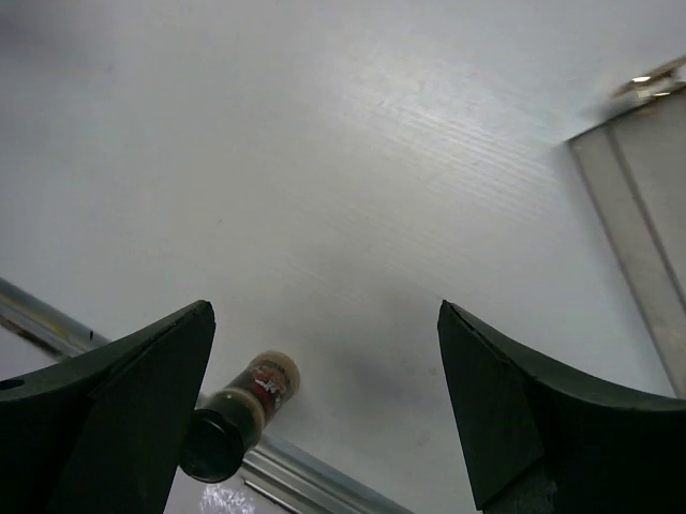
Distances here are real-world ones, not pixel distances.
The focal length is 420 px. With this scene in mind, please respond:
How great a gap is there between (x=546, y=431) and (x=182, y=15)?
0.342 meters

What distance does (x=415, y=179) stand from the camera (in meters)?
0.282

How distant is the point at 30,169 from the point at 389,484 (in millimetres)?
381

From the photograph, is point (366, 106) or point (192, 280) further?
point (192, 280)

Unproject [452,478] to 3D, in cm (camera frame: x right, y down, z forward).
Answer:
(8.0, 15.6, 30.3)

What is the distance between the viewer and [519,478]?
3.24 inches

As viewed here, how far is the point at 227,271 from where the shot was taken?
317 millimetres

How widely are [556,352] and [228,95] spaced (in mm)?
288

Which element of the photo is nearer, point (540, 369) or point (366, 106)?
point (540, 369)

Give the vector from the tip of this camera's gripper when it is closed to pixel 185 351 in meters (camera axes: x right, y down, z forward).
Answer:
(-0.040, 0.009, -0.026)

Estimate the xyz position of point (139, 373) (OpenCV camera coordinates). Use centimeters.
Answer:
(-4.6, 2.5, 9.5)

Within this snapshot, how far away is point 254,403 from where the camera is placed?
0.808 ft

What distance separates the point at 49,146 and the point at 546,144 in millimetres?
372

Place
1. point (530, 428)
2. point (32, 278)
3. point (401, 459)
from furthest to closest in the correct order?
point (32, 278) → point (401, 459) → point (530, 428)

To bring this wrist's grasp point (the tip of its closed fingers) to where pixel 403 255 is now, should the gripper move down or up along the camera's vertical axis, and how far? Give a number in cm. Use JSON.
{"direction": "up", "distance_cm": 2.2}

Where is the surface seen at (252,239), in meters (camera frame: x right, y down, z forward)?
(-0.067, -0.018, 0.310)

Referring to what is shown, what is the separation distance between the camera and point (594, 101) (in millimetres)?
255

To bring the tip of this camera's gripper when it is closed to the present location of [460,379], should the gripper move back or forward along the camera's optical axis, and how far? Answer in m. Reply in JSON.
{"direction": "back", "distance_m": 0.027}

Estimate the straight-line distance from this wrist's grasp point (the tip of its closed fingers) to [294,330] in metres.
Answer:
0.169

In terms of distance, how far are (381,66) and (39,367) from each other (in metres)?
0.373

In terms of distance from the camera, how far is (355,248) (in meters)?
0.296

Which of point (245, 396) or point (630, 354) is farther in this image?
point (630, 354)

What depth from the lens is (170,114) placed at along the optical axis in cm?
31.0

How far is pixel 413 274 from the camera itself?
0.290 m

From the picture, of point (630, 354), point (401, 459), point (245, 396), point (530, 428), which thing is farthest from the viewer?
point (401, 459)

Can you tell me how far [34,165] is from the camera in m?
0.339

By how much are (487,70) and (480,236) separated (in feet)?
0.346
